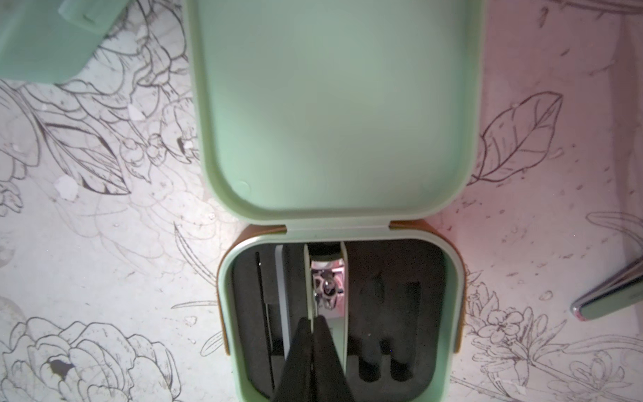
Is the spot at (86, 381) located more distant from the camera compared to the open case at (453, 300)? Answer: Yes.
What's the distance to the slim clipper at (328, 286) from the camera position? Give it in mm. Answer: 108 mm.
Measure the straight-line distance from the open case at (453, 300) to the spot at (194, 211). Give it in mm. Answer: 129 mm.
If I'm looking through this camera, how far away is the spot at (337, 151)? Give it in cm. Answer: 10.4 cm.
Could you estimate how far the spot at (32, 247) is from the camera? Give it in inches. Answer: 4.6 in.
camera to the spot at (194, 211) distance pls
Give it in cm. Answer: 11.3 cm.
